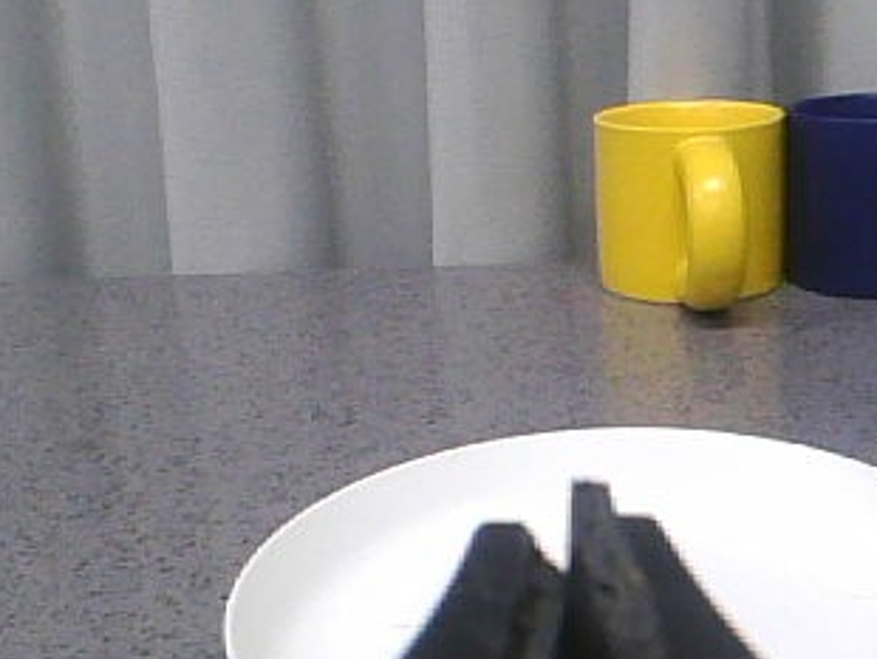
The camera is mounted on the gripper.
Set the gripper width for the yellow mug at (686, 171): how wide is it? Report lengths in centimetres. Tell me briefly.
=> The width across the yellow mug at (686, 171) works out to 8 cm.
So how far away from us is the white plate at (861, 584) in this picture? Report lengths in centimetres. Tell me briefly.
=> Relative to the camera, the white plate at (861, 584) sits at a depth of 36 cm.
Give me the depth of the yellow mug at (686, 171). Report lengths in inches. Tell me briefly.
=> The camera is separated from the yellow mug at (686, 171) by 23 in.
